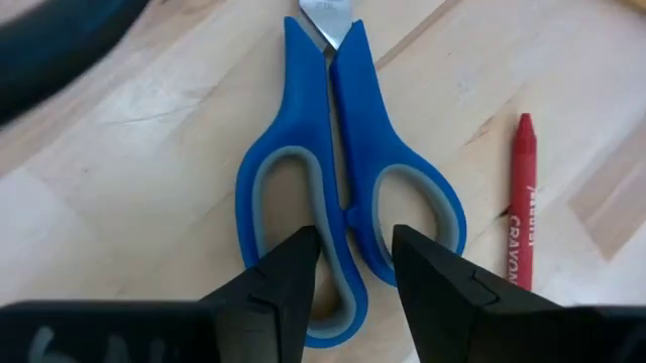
Q1. The red crayon at (522,203) should sit in the middle of the final image. Adding canvas is not allowed, only trimming: which side, right or left?
A1. left

Q2. As the camera sees it, are both 'the gripper isn't right of the red crayon at (522,203)' and 'the red crayon at (522,203) isn't left of the gripper' true?
A2. yes

Q3. Calling sorted(objects, key=lambda o: o.y) on pixel coordinates with y pointing down, which is first, the handle at (348,216) or the blue-handled scissors at (369,141)?
A3. the blue-handled scissors

